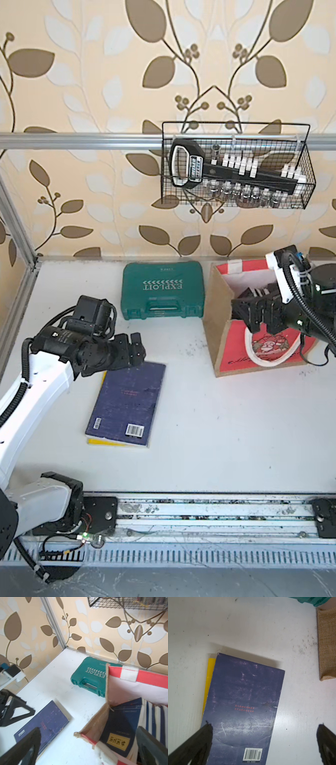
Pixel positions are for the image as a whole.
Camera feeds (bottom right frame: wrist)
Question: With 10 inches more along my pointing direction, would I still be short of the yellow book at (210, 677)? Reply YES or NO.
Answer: NO

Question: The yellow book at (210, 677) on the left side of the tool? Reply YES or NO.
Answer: YES

